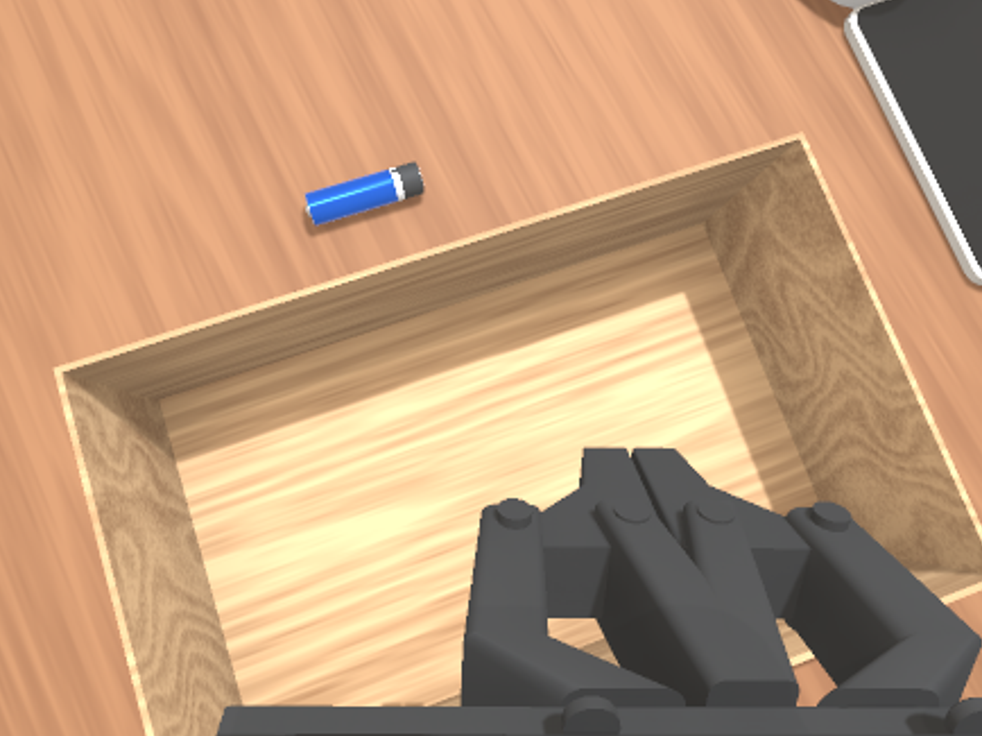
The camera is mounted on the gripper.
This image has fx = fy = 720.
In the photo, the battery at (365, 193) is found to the left of the gripper.
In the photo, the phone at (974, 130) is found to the right of the gripper.
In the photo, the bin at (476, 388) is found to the left of the gripper.
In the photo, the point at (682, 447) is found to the right of the gripper.
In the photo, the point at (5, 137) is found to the left of the gripper.
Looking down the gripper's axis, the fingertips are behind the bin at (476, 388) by 0.17m.
